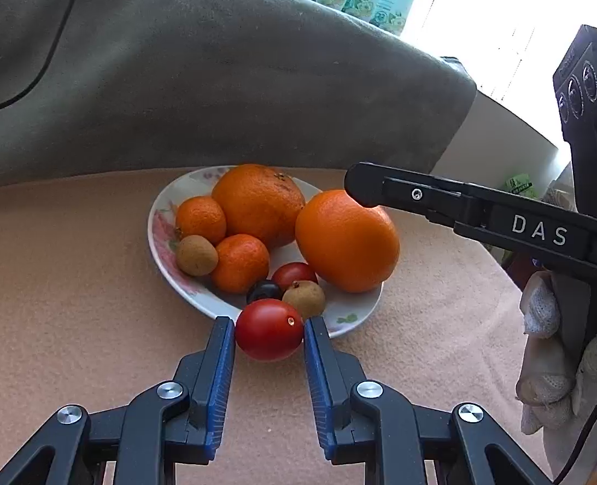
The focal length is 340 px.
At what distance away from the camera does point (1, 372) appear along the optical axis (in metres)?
0.121

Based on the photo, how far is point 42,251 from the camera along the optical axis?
18.8 centimetres

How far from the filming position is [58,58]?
0.165 metres

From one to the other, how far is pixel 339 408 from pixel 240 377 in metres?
0.128

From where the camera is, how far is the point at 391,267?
0.225 metres

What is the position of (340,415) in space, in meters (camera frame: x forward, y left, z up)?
(0.071, -0.010, -0.040)

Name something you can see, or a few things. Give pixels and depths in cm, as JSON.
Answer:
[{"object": "flowered white plate", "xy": [162, 227], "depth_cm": 21.6}, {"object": "red cherry tomato", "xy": [269, 331], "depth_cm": 11.7}]

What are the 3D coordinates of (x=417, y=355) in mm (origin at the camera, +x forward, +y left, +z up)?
(241, -94, -88)

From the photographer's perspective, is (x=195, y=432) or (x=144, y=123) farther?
(x=144, y=123)

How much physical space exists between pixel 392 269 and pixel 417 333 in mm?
74

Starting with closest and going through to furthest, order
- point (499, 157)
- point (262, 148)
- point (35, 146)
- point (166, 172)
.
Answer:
point (35, 146) < point (166, 172) < point (262, 148) < point (499, 157)

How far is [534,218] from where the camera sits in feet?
0.300

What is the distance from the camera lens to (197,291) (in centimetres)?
19.1

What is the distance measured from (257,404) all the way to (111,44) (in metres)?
0.255

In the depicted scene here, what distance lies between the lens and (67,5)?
0.470ft

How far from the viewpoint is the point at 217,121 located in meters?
0.273

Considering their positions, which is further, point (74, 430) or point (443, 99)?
point (443, 99)

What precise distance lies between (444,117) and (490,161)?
0.272 m
